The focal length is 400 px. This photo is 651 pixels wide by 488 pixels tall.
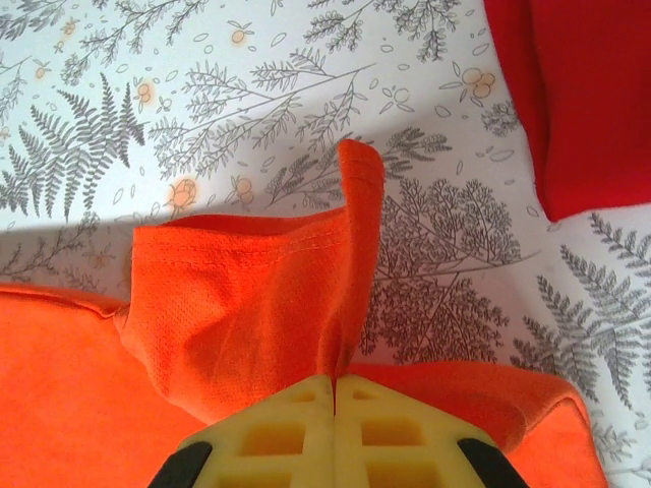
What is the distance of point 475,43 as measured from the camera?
0.677 feet

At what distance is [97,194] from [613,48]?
314mm

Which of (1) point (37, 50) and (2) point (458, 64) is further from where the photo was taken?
(1) point (37, 50)

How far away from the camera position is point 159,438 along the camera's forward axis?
0.254 metres

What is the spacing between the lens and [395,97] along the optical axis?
219mm

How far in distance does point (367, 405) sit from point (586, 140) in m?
0.163

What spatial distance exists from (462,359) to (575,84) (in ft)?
0.454

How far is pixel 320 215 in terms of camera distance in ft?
0.707

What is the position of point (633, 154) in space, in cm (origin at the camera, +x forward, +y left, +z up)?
(16.8, -13.1, 3.9)

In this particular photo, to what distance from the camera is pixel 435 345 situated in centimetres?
20.5

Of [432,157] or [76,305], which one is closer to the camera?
[432,157]

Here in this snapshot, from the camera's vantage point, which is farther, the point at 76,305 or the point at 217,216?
the point at 76,305

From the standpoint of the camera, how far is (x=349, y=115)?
0.743ft

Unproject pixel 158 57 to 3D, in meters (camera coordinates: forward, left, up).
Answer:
(0.272, 0.118, 0.129)

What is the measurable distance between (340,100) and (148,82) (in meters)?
0.143

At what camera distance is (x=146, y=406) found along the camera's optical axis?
0.849 ft

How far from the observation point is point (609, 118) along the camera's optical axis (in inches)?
6.68

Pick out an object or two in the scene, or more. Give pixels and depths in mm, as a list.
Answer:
- red t-shirt (580, 92): 173 mm
